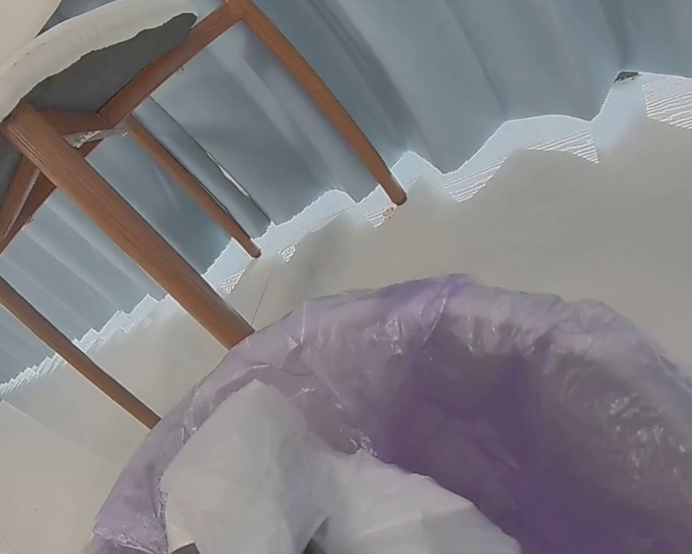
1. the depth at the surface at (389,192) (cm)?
Around 65.6 cm
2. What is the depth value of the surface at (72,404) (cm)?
Around 95.5 cm
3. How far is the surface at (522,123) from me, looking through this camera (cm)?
Around 60.0 cm
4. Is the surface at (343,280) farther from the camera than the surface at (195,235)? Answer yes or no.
No
